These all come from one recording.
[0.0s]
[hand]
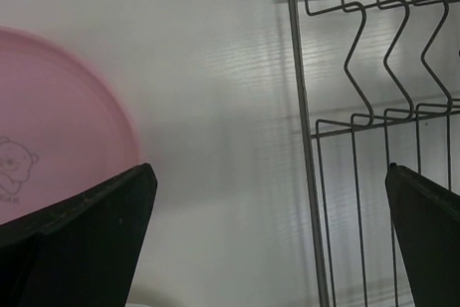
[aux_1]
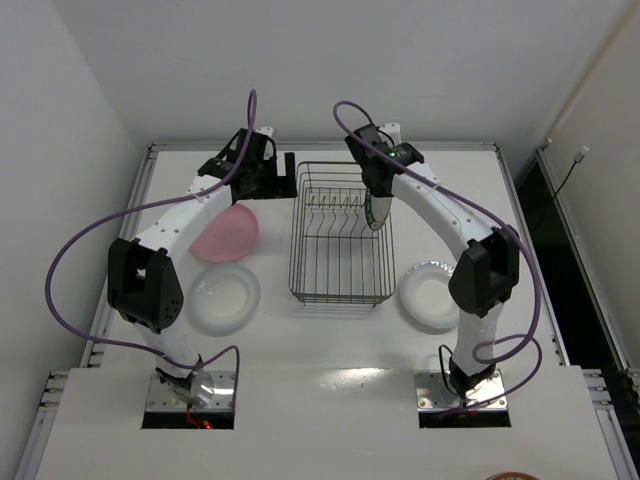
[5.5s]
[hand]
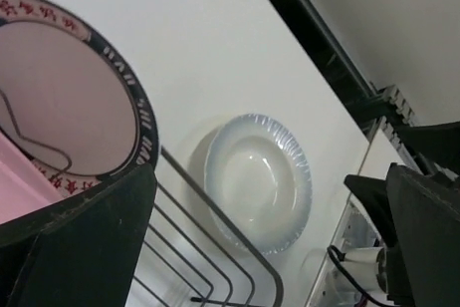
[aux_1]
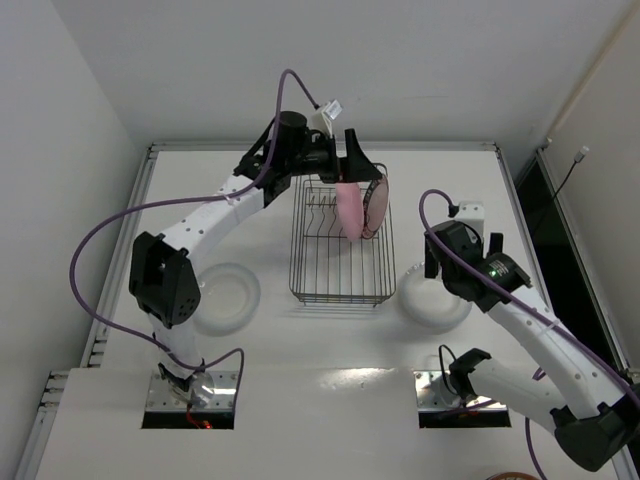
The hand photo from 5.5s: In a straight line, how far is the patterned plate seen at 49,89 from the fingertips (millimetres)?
Close to 226mm.

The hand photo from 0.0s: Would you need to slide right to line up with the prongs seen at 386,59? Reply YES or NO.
YES

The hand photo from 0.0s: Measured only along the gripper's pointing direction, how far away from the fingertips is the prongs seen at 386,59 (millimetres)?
178mm along the approach axis.

